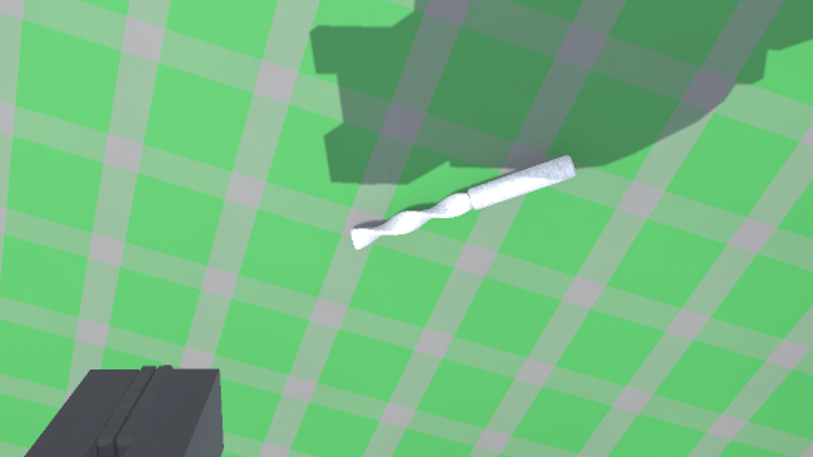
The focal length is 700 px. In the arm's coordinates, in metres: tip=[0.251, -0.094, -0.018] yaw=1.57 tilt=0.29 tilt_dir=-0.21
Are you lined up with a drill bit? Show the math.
Drill bit: pixel (472, 199)
Going straight down, the gripper lands at: (261, 157)
Error right in the image ≈ 0.052 m
Error up in the image ≈ -0.007 m
Image right, in the arm's axes = (cos(yaw), sin(yaw)) = (cos(1.57), sin(1.57)) = (0.001, 1.000)
Image up, in the arm's axes = (-sin(yaw), cos(yaw)) = (-1.000, 0.001)
Move = error right × image right + error up × image up = 0.052 × (0.001, 1.000) + (-0.007) × (-1.000, 0.001) = (0.007, 0.052) m
Target = tip + move = (0.251, -0.094) + (0.007, 0.052) = (0.258, -0.042) m
Length of the move = √(0.007² + 0.052²) = 0.052 m
Lined up (within 0.02 m)? 0.052 ≥ 0.02, so no
